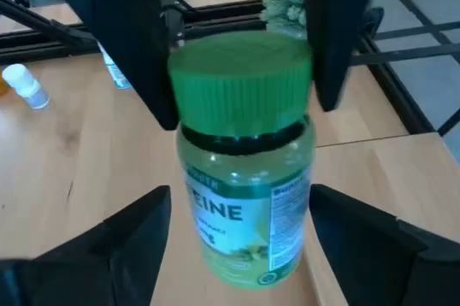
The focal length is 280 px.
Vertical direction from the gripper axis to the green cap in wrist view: up
